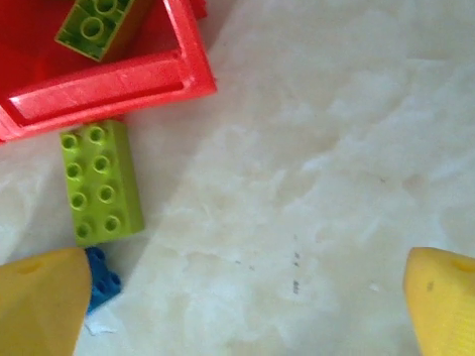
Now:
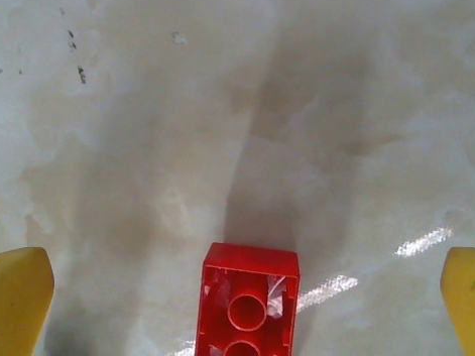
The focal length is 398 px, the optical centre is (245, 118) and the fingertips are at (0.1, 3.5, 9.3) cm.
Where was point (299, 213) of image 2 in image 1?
out of view
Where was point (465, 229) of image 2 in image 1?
out of view
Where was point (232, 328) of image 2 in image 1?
out of view
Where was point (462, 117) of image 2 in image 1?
out of view
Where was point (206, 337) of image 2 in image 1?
out of view
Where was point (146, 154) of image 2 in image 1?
out of view
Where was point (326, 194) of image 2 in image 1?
out of view
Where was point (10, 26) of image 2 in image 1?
[255, 234]
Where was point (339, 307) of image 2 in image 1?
out of view
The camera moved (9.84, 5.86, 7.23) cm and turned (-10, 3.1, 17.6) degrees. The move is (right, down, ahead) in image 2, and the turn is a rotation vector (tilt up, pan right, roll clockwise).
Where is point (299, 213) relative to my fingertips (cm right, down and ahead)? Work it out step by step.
In image 1: out of view, so can't triangulate
Depth ≈ 14.8 cm
Right of the camera = (x − centre x) × depth / focal length = (299 − 245) × 14.8 / 398 = 2.0 cm
Down from the camera = (y − centre y) × depth / focal length = (213 − 118) × 14.8 / 398 = 3.5 cm
From the fingertips = (right, down, depth) − fingertips = (2.0, 3.5, 14.8) − (0.1, 3.5, 9.3) = (1.9, 0.0, 5.5) cm
Would closing now pinch that exact spot? no
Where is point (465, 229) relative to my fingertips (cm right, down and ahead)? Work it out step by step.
In image 1: out of view, so can't triangulate
Depth ≈ 14.3 cm
Right of the camera = (x − centre x) × depth / focal length = (465 − 245) × 14.3 / 398 = 7.9 cm
Down from the camera = (y − centre y) × depth / focal length = (229 − 118) × 14.3 / 398 = 4.0 cm
From the fingertips = (right, down, depth) − fingertips = (7.9, 4.0, 14.3) − (0.1, 3.5, 9.3) = (7.8, 0.5, 5.0) cm
Would closing now pinch that exact spot? no
